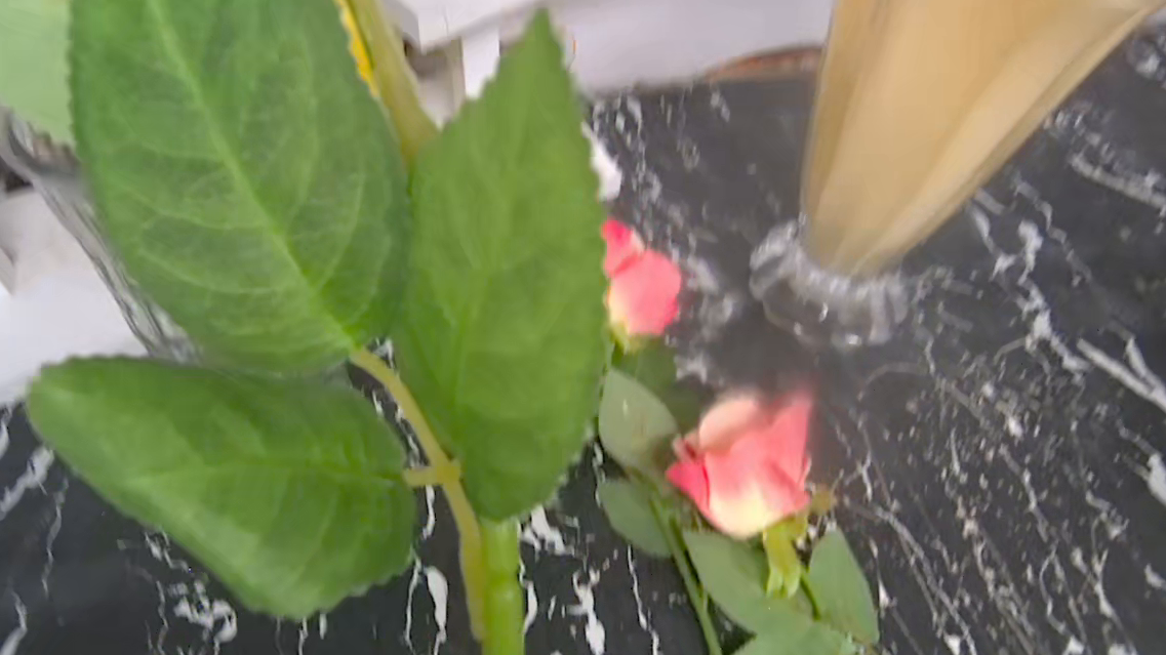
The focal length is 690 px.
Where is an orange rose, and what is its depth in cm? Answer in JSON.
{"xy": [741, 459], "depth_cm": 30.0}
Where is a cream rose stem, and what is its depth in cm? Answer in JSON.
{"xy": [667, 524], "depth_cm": 32.9}
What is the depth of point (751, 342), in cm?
39.9
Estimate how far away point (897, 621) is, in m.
0.313
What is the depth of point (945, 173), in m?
0.300
